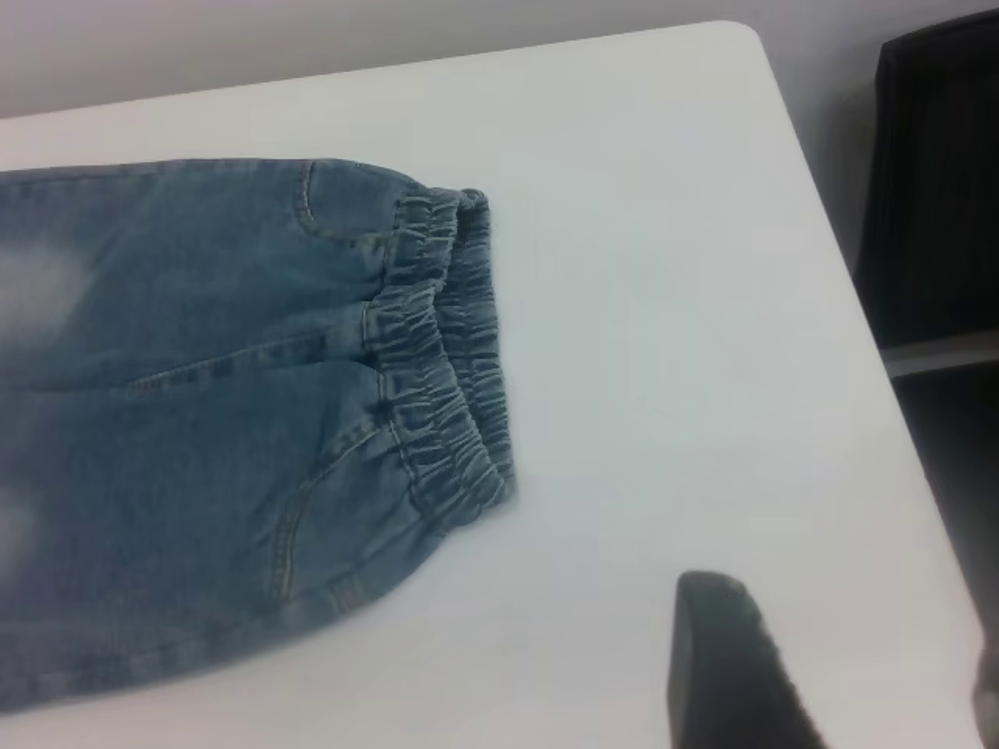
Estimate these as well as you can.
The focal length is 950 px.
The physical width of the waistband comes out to 6.8 cm.
